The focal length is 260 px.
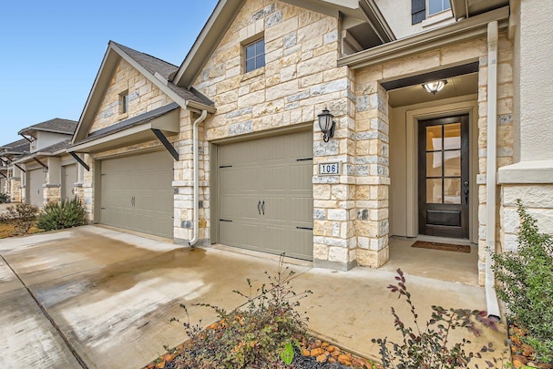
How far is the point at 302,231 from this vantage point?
4.33m

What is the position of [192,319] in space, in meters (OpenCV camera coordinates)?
(-0.80, 1.30, 2.53)

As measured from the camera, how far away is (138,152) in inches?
281

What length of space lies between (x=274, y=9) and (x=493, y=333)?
5.25 meters

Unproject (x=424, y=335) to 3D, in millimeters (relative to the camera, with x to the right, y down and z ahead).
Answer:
(822, 837, 1422)

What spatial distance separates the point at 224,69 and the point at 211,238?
11.4 feet

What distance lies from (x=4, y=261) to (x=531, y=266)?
24.0ft

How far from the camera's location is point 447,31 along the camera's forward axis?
3.09m

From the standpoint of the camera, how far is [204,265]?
13.8 ft

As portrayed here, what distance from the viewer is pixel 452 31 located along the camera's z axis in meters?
3.07

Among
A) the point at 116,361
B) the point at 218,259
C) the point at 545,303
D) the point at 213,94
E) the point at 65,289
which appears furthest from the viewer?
the point at 213,94

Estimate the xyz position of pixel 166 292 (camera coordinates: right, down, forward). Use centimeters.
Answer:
(-135, 132, 323)

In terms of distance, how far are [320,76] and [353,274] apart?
294 centimetres

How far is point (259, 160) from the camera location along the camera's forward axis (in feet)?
16.1

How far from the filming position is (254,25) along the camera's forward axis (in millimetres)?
4874

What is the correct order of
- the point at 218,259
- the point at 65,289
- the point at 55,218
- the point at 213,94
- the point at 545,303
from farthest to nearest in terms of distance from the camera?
the point at 55,218
the point at 213,94
the point at 218,259
the point at 65,289
the point at 545,303

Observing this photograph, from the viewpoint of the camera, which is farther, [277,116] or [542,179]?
[277,116]

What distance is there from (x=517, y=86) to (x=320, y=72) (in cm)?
236

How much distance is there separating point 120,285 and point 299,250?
2.60 metres

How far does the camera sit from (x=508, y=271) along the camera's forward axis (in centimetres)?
236

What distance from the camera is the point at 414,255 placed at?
438 cm

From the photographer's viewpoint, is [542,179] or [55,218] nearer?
[542,179]

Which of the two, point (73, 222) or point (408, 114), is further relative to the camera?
point (73, 222)
